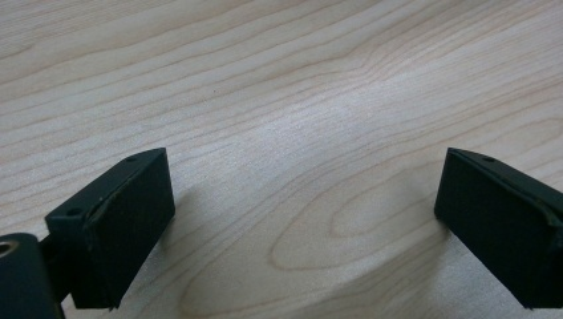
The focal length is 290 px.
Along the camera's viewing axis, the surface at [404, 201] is 4.3in out.
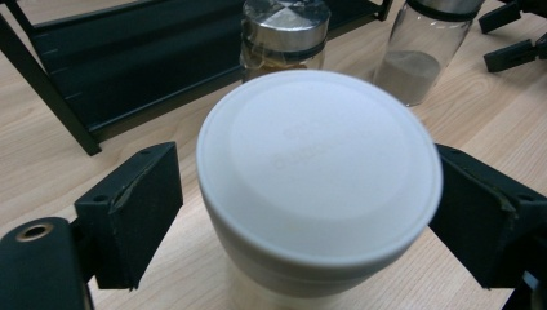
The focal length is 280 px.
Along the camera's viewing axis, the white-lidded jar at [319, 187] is 2.2in out.
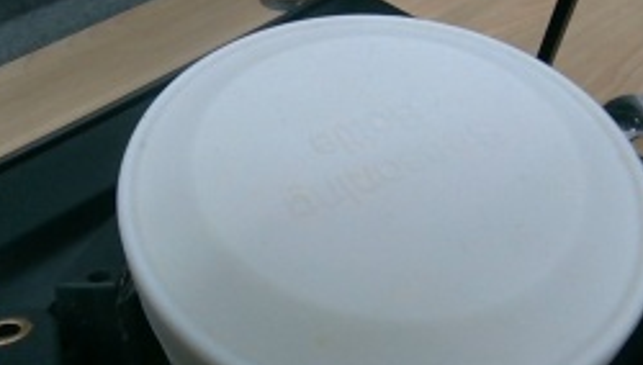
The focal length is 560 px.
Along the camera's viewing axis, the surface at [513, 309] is 2.4in out.
